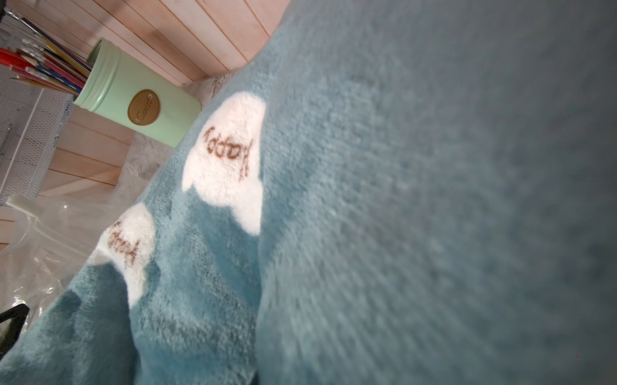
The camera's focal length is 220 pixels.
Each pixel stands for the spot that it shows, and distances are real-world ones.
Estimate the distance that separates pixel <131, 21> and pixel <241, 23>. The distance is about 23.7 cm.
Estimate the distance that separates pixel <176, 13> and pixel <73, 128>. The distance is about 44.8 cm.
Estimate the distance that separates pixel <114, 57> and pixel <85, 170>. The distance is about 43.7 cm.
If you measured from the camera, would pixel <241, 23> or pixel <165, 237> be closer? Pixel <165, 237> is closer.
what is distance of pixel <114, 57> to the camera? It's 29.9 cm away.
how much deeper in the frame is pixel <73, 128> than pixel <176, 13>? About 21.0 cm.
